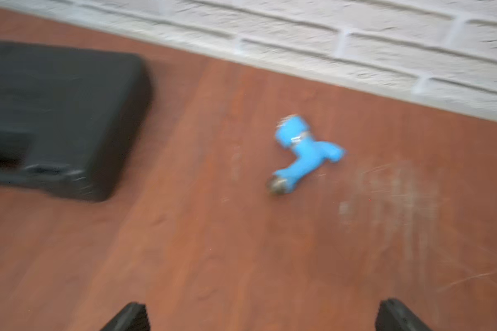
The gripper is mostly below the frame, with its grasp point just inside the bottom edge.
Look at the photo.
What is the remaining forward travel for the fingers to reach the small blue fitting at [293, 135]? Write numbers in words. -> two hundred seventy-eight millimetres
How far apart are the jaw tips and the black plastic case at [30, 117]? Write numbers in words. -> three hundred forty-two millimetres
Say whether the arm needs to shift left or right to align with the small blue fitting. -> right
